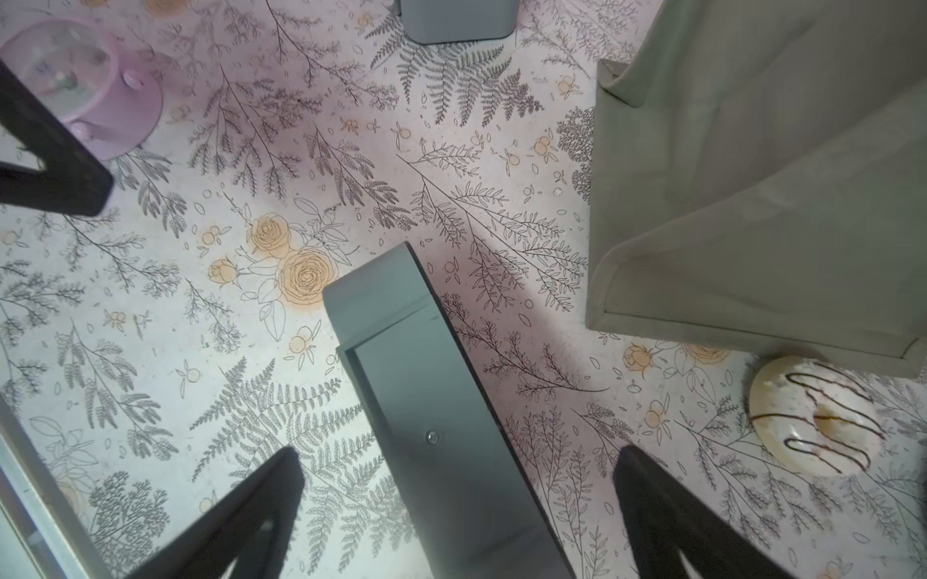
Which side of the iced donut, right or left in the camera view, faces away from the grey alarm clock? -> right
Someone named the side of the grey alarm clock that the iced donut is on and got it wrong. Which side did they name, right or left? -> left
Suppose we store range-from-camera for the iced donut and the grey alarm clock. Which gets the minimum of the two ranges, the iced donut or the grey alarm clock? -> the grey alarm clock
